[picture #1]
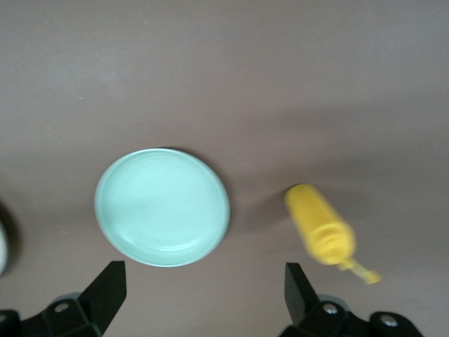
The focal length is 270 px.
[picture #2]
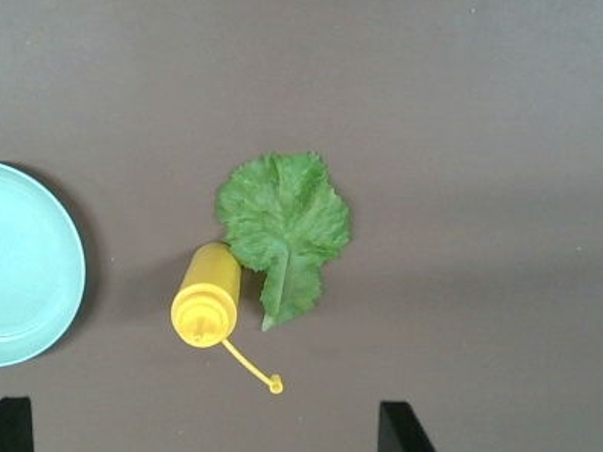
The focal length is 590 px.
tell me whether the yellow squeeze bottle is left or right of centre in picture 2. Left.
